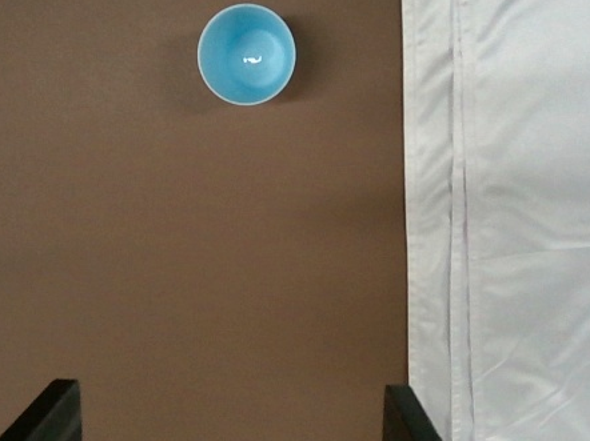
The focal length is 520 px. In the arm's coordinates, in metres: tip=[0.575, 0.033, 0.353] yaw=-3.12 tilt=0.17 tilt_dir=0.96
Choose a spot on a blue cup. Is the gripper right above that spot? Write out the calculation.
Blue cup: pixel (244, 53)
Spot straight below the gripper: (291, 196)
Error right in the picture ≈ -0.042 m
Error up in the picture ≈ 0.135 m
Picture right, in the arm's axes = (cos(yaw), sin(yaw)) = (cos(-3.12), sin(-3.12)) = (-1.000, -0.022)
Picture up, in the arm's axes = (-sin(yaw), cos(yaw)) = (0.022, -1.000)
Move = error right × picture right + error up × picture up = -0.042 × (-1.000, -0.022) + 0.135 × (0.022, -1.000) = (0.045, -0.134) m
Target = tip + move = (0.575, 0.033) + (0.045, -0.134) = (0.620, -0.101) m
Length of the move = √(0.045² + (-0.134)²) = 0.141 m
Lined up (within 0.02 m)? 0.141 ≥ 0.02, so no
